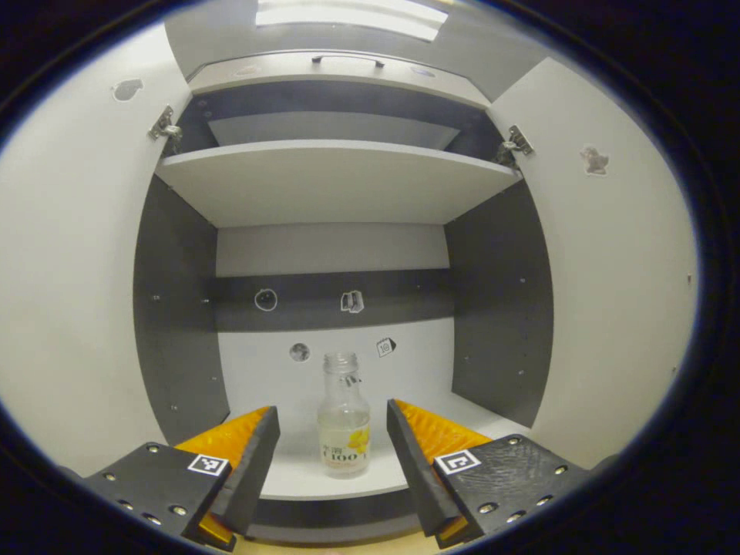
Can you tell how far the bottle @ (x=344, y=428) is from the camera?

About 234 mm

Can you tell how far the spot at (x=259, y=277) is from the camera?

About 475 mm

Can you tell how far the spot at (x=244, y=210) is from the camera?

About 392 mm

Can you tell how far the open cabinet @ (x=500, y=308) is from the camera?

About 415 mm

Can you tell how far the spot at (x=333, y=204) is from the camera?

About 427 mm

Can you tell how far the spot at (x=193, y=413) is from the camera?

About 254 mm

